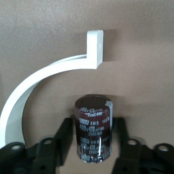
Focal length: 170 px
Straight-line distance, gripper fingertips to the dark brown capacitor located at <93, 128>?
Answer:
3.8 centimeters away.
